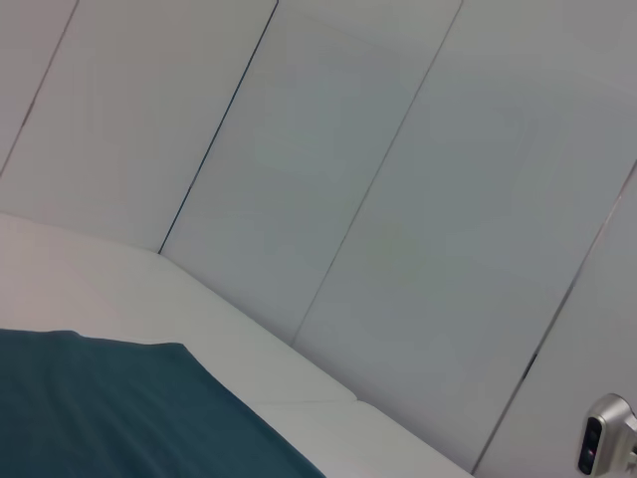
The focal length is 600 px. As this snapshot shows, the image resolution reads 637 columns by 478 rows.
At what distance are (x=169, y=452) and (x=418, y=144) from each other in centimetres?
69.6

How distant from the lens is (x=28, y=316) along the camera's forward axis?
0.670 meters

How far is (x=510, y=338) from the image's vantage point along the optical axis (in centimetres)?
92.6

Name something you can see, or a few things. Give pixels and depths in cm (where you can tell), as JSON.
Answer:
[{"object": "table", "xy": [119, 288], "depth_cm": 93.0}, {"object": "shirt", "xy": [109, 409], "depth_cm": 55.6}, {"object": "small metal fitting", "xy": [608, 447]}]

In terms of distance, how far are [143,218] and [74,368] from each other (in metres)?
0.655

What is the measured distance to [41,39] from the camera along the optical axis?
93.2 centimetres

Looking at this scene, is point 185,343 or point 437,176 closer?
point 185,343

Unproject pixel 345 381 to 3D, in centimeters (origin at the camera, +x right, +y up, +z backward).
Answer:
(5.8, -23.9, -104.5)

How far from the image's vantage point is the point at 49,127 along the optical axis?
1.005 meters

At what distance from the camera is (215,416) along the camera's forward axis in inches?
25.64

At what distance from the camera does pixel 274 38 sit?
48.33 inches

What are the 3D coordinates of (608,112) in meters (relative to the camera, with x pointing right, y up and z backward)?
(0.441, 0.195, -0.912)

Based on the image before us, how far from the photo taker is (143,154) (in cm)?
115.4

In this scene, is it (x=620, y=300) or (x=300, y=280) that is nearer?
(x=620, y=300)

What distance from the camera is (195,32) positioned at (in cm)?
111.6

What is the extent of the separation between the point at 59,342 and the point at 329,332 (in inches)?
20.91

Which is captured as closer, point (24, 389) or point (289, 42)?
point (24, 389)

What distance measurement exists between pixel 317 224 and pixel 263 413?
467mm
